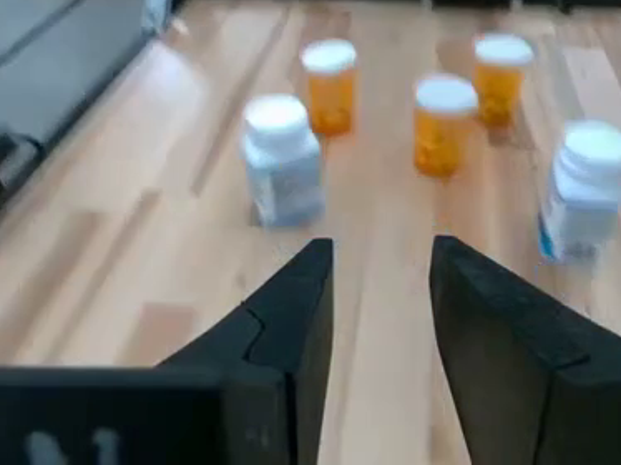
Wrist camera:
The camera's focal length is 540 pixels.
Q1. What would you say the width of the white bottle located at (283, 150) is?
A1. about 0.05 meters

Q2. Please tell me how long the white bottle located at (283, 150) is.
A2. about 0.09 meters

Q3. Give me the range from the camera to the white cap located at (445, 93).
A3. about 0.39 meters

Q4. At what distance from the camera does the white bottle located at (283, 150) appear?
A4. about 0.35 meters

